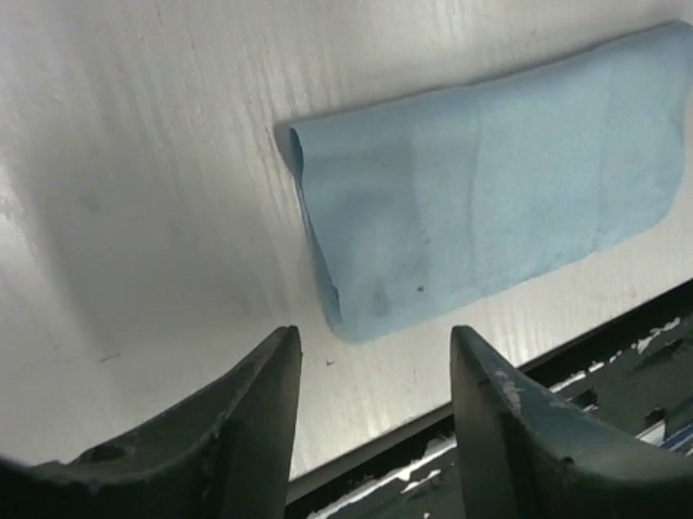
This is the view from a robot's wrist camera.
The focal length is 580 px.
Looking at this photo, what's the depth of pixel (37, 435)? Tell me briefly.
The depth is 14.0 centimetres.
How far does the camera sit from pixel (150, 168)? Tell me briefly.
13.3 centimetres from the camera.
Need depth of pixel (680, 398) from the camera. Tell me briefly.
Around 24.2 centimetres.
Which is closer to the camera if you compare pixel (147, 226) and pixel (450, 147)? Tell me briefly.
Pixel (147, 226) is in front.
Camera-to-pixel (186, 202) range? Tell me briefly.
It's about 13.9 centimetres away.
What is the depth value of pixel (37, 389)? Tell me briefly.
Around 13.7 centimetres.
